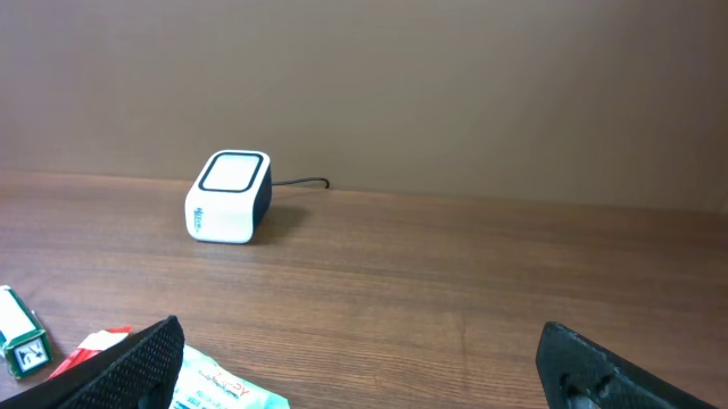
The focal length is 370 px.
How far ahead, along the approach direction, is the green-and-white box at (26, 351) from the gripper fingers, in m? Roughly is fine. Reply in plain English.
Along where the gripper points, the separation between its tips and the green-and-white box at (26, 351) is 0.14 m.
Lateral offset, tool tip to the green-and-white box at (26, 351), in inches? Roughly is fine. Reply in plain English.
The arm's lateral step to align the jaws with the green-and-white box at (26, 351) is 10 in left.
